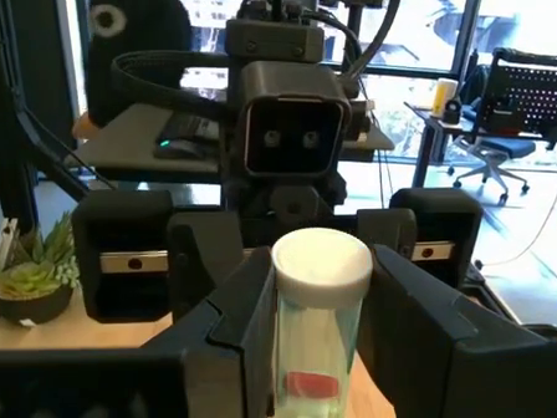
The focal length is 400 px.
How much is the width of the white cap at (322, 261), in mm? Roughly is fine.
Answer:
23mm
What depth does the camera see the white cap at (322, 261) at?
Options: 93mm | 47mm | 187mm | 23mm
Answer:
93mm
